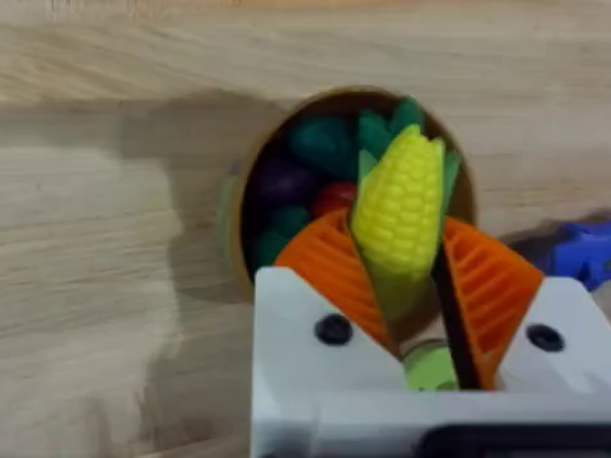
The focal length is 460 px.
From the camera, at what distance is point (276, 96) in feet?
1.046

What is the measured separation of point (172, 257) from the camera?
0.961ft

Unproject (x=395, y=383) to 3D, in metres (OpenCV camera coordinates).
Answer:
(0.019, 0.033, 0.099)

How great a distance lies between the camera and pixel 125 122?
28.1cm

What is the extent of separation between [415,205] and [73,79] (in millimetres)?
227

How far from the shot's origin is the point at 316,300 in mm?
123

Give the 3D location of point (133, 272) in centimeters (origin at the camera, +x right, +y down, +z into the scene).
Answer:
(-10.8, 2.8, 28.4)

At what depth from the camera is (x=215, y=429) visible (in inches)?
12.03

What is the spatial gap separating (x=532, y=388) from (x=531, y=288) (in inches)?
1.69

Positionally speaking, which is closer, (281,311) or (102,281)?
(281,311)

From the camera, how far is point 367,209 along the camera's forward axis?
0.156 metres

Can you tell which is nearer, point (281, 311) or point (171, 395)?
point (281, 311)

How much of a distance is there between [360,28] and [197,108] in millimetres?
137

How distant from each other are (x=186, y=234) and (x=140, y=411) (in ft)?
0.380

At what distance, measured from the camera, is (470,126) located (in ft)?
1.250

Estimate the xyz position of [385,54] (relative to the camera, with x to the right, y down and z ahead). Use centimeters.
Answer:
(5.9, -13.0, 35.1)

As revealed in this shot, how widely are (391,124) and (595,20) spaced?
31.3 centimetres

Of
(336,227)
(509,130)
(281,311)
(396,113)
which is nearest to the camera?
(281,311)

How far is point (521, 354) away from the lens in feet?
0.361

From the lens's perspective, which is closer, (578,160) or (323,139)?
(323,139)

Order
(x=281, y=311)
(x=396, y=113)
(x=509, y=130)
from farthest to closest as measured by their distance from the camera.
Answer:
(x=509, y=130)
(x=396, y=113)
(x=281, y=311)

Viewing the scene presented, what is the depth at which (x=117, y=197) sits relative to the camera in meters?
0.280

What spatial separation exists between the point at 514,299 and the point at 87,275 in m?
0.237
